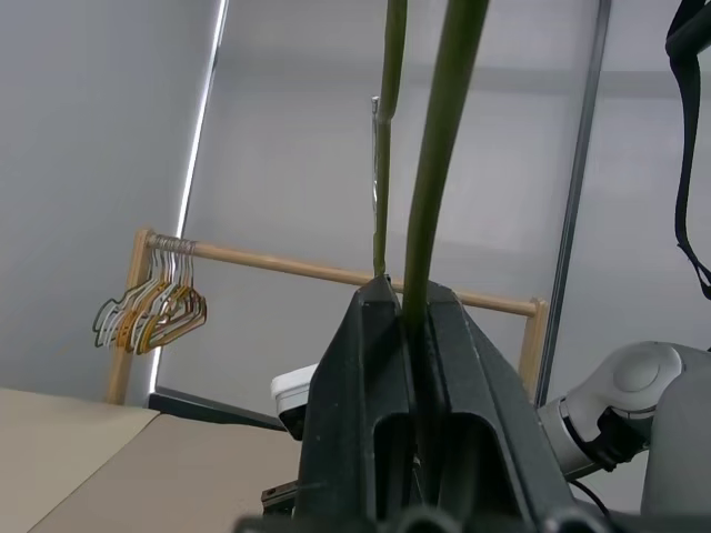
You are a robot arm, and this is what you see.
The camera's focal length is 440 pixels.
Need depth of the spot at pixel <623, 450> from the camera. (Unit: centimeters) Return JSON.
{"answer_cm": 30.6}
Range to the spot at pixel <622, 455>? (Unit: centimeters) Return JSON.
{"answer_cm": 30.6}
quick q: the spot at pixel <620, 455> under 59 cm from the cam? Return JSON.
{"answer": true}
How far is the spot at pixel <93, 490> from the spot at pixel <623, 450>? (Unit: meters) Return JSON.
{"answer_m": 0.563}
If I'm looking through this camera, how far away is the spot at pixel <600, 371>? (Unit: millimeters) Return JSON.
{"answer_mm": 330}
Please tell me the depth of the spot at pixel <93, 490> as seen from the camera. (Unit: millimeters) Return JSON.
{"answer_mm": 519}
